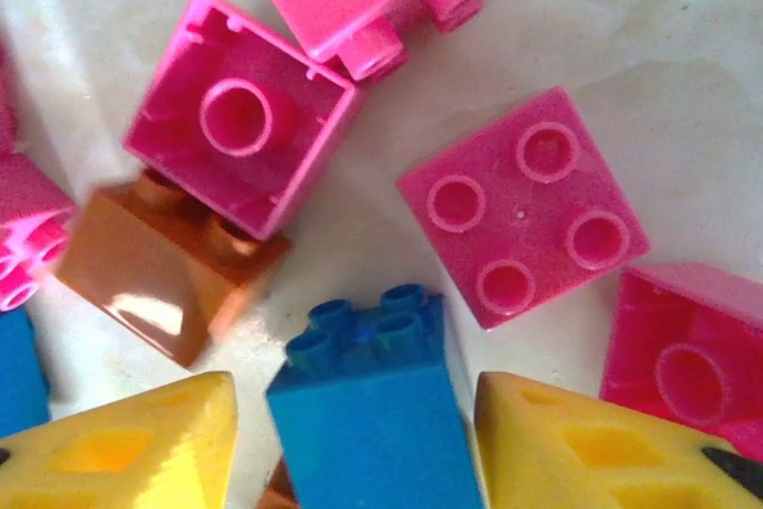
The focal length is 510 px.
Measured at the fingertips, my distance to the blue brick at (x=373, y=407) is 1.2 centimetres.
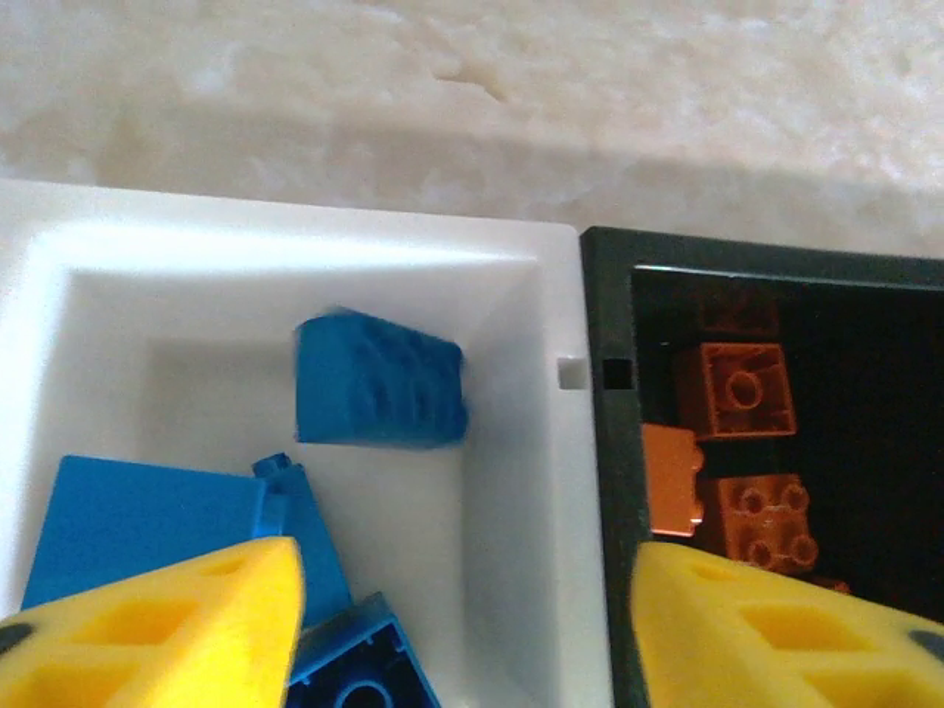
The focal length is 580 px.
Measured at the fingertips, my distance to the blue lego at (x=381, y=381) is 6.7 centimetres.
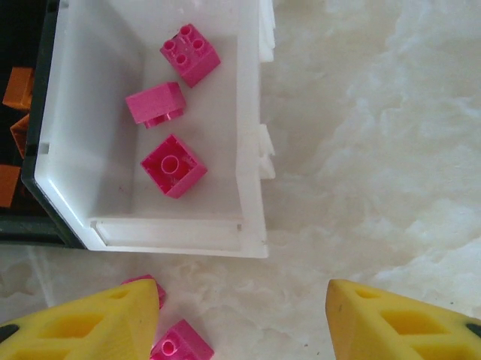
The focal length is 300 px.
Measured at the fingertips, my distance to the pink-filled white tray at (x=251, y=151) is 6.5 centimetres.
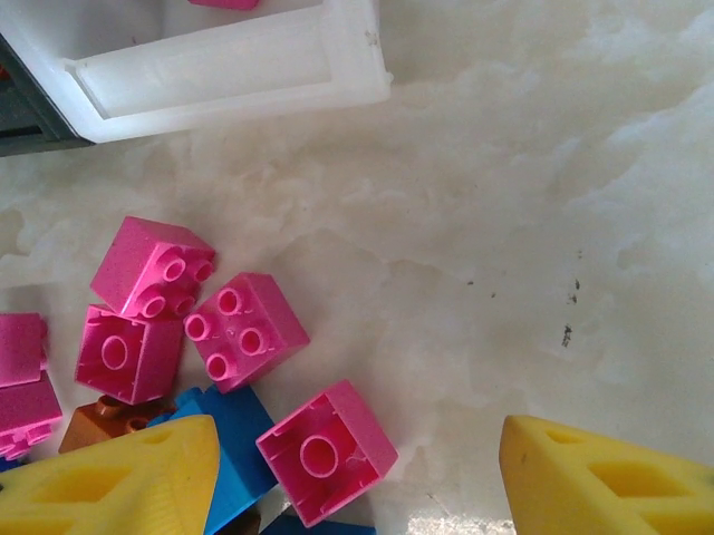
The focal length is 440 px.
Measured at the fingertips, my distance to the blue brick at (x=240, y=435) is 7.0 centimetres.
